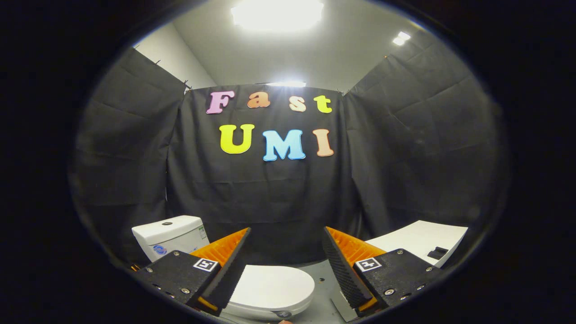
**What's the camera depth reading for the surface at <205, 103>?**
1.256 m

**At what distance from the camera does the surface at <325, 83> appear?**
2.862 m

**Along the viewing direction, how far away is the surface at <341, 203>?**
1.157 m

